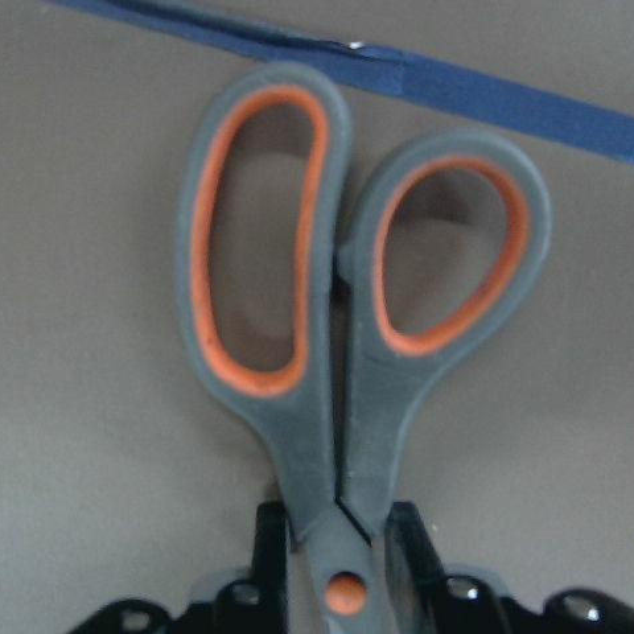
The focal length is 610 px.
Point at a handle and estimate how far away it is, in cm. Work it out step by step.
Position in the image: (285, 402)
Opposite edges: (178, 293), (328, 300)
Size in the image = sqrt((328 - 178)^2 + (300 - 293)^2) = 150 px
Physical size: about 3.2 cm
Depth = focal length * physical size / size in the image = 610 * 3.2 / 150 = 13.0 cm
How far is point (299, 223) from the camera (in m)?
0.13
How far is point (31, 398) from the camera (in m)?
0.14
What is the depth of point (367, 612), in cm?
14.7
